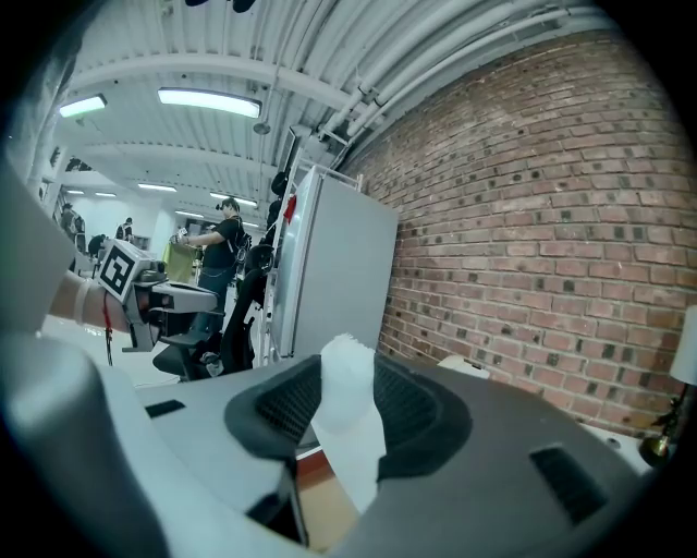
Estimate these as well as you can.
Estimate depth: point (249, 153).
A. 1.50 metres
B. 2.18 metres
B.
Which one is farther, camera-wise: point (344, 153) or point (228, 158)?
A. point (344, 153)
B. point (228, 158)
B.
In terms of distance to the camera, which is greater: point (370, 204) or point (447, 265)?
A. point (447, 265)
B. point (370, 204)
B.
Point (439, 266) and point (279, 155): which is further from the camera?
A. point (279, 155)
B. point (439, 266)
A.
